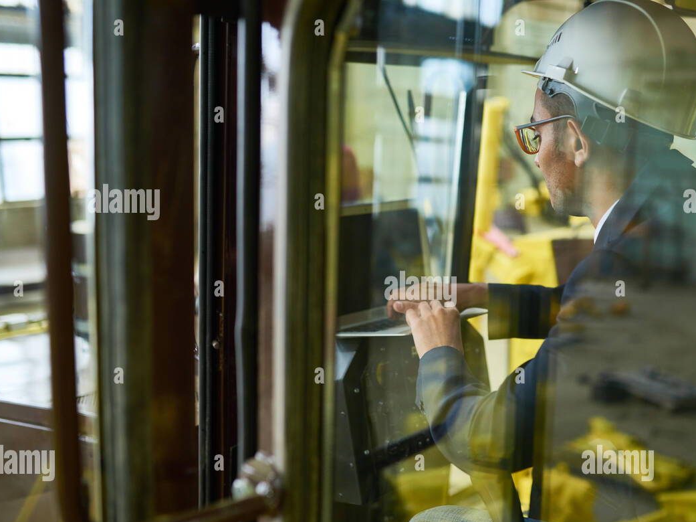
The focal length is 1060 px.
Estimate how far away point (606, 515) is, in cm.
177.3
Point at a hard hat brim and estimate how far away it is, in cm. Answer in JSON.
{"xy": [611, 106], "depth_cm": 179.0}
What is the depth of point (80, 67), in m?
1.25
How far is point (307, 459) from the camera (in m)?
1.29
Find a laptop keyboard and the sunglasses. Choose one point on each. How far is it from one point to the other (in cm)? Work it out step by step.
Laptop keyboard: at (376, 325), depth ≈ 175.9 cm
Sunglasses: at (532, 135), depth ≈ 189.9 cm
Offset across the image ≈ 43.7 cm
Depth offset = 189.9 - 175.9 = 14.0 cm
Distance = √(offset across the image² + depth offset²) = √(43.7² + 14.0²) = 45.9 cm
